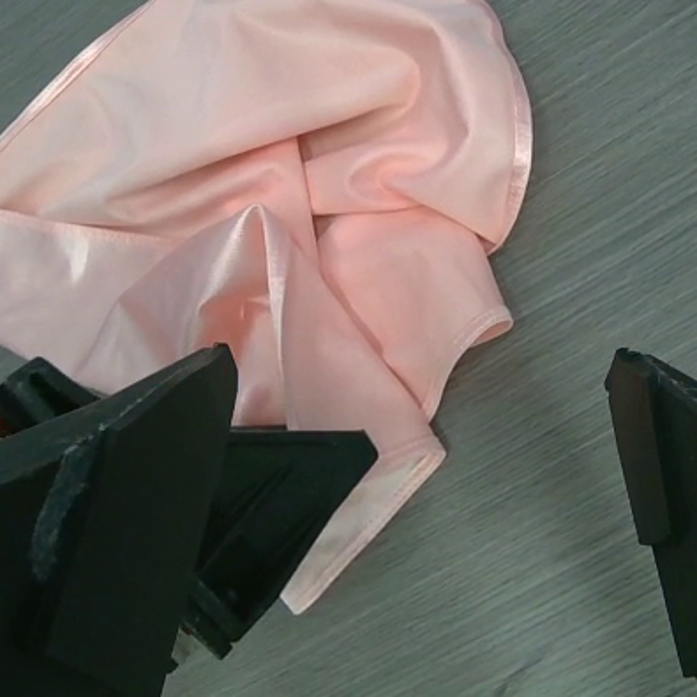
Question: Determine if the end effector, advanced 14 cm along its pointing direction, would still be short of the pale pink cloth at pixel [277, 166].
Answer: yep

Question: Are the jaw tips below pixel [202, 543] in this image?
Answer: nope

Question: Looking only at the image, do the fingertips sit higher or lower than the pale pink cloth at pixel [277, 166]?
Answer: lower

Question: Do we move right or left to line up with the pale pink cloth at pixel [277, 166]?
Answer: left

